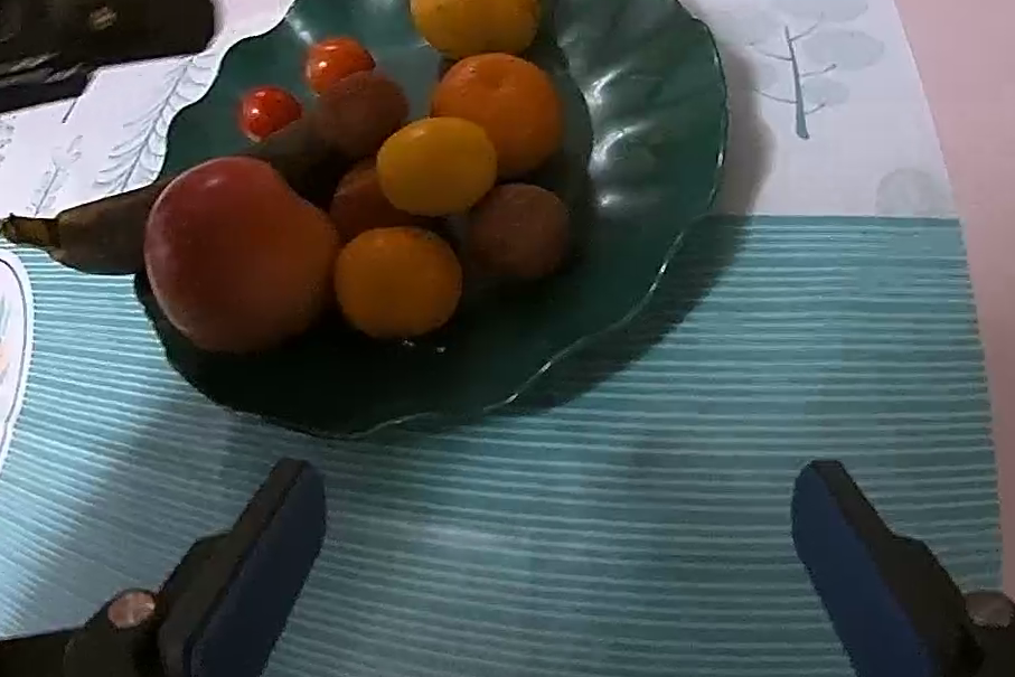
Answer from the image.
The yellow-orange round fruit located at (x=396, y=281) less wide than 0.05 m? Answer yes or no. yes
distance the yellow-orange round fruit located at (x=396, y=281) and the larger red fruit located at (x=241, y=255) Just about 0.048 m.
